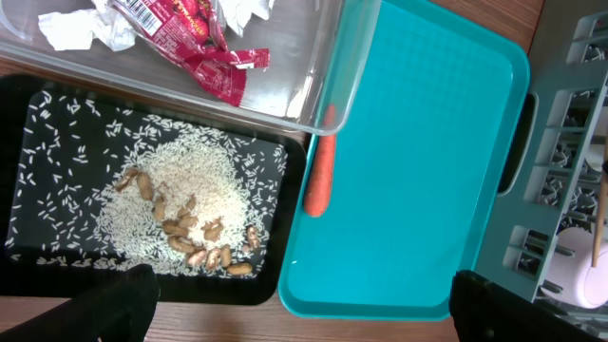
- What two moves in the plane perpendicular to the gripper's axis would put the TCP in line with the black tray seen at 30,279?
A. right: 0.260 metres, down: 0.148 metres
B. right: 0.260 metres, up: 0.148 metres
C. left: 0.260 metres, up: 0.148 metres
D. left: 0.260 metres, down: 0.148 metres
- D.
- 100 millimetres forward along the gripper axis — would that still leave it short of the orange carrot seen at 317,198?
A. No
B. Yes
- B.
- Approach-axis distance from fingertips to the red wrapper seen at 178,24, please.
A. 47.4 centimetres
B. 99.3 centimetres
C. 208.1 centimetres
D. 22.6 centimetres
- D.
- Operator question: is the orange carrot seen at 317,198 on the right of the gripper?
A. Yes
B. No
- A.
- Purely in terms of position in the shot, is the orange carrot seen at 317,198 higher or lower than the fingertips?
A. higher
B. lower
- A.
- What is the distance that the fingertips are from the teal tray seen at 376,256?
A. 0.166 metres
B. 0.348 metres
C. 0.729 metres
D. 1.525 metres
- B.
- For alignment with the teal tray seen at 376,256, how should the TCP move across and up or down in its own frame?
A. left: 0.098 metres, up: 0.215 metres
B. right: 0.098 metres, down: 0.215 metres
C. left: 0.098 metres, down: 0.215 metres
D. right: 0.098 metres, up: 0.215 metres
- B.
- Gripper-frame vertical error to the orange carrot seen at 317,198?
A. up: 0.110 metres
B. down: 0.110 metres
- B.
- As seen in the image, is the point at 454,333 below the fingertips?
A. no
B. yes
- B.
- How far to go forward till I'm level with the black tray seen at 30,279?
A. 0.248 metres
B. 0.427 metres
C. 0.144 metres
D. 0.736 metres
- C.
